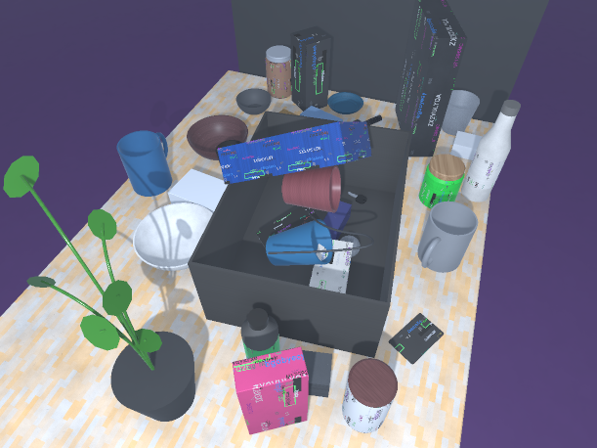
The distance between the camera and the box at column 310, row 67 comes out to 1079 millimeters.
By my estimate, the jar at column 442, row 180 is 874 millimeters from the camera.
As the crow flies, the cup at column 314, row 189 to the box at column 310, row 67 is 488 millimeters.
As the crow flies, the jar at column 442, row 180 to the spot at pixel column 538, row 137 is 1641 millimeters.
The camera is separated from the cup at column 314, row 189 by 723 millimeters.
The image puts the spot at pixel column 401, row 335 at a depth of 747 millimeters.
